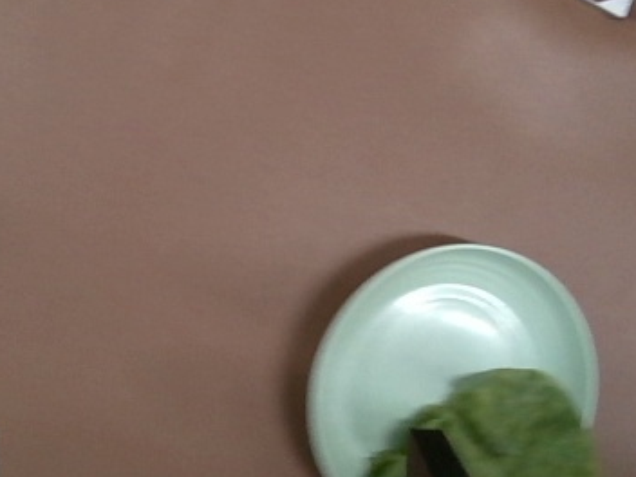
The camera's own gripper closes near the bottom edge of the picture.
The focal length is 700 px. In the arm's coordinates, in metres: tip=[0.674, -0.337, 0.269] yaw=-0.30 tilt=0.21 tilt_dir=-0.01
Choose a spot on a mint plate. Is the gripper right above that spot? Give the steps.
Mint plate: pixel (430, 331)
Spot straight below the gripper: (139, 288)
Error right in the image ≈ 0.189 m
Error up in the image ≈ -0.037 m
Image right, in the arm's axes = (cos(yaw), sin(yaw)) = (cos(-0.30), sin(-0.30)) = (0.955, -0.296)
Image up, in the arm's axes = (-sin(yaw), cos(yaw)) = (0.296, 0.955)
Move = error right × image right + error up × image up = 0.189 × (0.955, -0.296) + (-0.037) × (0.296, 0.955) = (0.170, -0.091) m
New position = tip + move = (0.674, -0.337) + (0.170, -0.091) = (0.844, -0.428) m
Distance to move = √(0.170² + (-0.091)²) = 0.193 m
Lined up (within 0.02 m)? 0.193 ≥ 0.02, so no
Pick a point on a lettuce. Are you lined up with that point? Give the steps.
Lettuce: pixel (515, 430)
Spot straight below the gripper: (139, 288)
Error right in the image ≈ 0.244 m
Error up in the image ≈ -0.104 m
Image right, in the arm's axes = (cos(yaw), sin(yaw)) = (cos(-0.30), sin(-0.30)) = (0.955, -0.296)
Image up, in the arm's axes = (-sin(yaw), cos(yaw)) = (0.296, 0.955)
Move = error right × image right + error up × image up = 0.244 × (0.955, -0.296) + (-0.104) × (0.296, 0.955) = (0.202, -0.172) m
New position = tip + move = (0.674, -0.337) + (0.202, -0.172) = (0.876, -0.509) m
Distance to move = √(0.202² + (-0.172)²) = 0.265 m
Lined up (within 0.02 m)? 0.265 ≥ 0.02, so no
